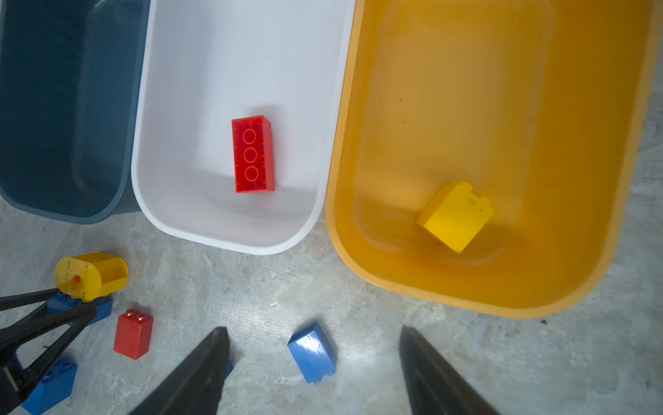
direction to move the blue brick at pixel x=309, y=346 to reach the yellow tub at pixel x=496, y=94, left or right: right
Horizontal direction the red lego at pixel x=252, y=130 must be moved in the image to align with the gripper: right.
With respect to the white tub at pixel x=240, y=58, the yellow tub at pixel x=496, y=94 is positioned to the right in the frame.
Considering only the image's vertical axis, the way the white tub at pixel x=240, y=58 lies from the red lego at pixel x=252, y=130 is up.
Sliding the blue brick at pixel x=309, y=346 over to the red lego at pixel x=252, y=130 would move it in the image in this vertical direction: up.
Sliding the blue brick at pixel x=309, y=346 over to the yellow tub at pixel x=496, y=94 would move it in the image in this vertical direction: up.
